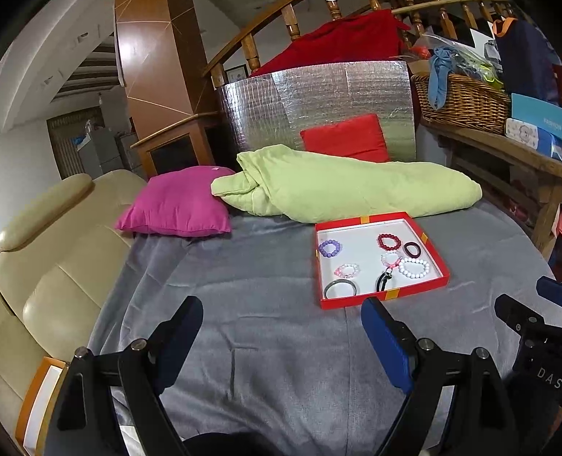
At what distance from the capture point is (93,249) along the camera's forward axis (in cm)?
53.0

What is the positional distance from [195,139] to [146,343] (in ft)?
3.490

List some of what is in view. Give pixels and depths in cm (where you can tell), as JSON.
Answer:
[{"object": "shallow red tray", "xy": [385, 295], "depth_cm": 36.4}, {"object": "beige sofa", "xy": [44, 262]}]

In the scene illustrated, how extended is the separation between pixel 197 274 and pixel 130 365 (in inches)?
22.13

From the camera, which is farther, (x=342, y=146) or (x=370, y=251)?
(x=342, y=146)

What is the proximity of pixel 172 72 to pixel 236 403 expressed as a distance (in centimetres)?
124.4

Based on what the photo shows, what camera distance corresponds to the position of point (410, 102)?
0.875m

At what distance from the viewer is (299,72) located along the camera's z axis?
3.013 ft

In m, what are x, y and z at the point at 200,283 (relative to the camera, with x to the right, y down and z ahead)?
(-0.209, 0.142, 0.542)

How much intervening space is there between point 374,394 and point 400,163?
0.771 metres

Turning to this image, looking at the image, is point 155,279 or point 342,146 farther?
point 342,146

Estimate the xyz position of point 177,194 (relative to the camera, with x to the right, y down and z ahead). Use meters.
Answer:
(-0.349, -0.116, 0.688)

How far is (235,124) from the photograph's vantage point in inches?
43.51

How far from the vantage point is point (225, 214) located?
2.294 ft

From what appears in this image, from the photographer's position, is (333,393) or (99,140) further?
(99,140)

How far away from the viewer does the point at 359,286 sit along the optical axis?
0.416 metres

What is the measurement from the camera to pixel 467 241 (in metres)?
0.430

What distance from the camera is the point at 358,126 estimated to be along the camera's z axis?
991mm
